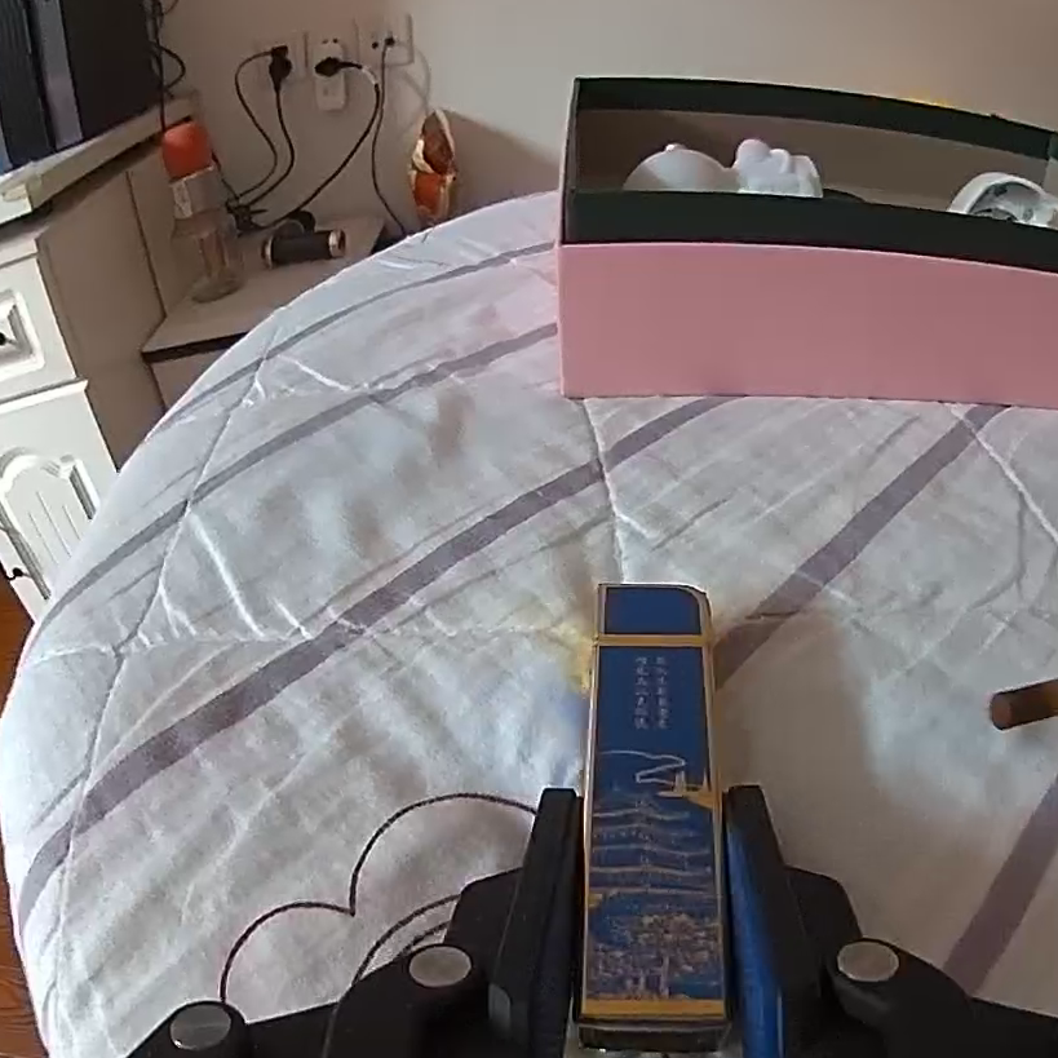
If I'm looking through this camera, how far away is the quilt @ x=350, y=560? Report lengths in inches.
6.5 inches
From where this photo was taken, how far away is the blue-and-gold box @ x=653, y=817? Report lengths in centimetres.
10.6 centimetres
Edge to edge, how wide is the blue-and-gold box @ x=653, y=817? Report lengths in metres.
0.018 metres
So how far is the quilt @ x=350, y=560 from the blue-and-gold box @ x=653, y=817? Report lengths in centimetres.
9.6 centimetres
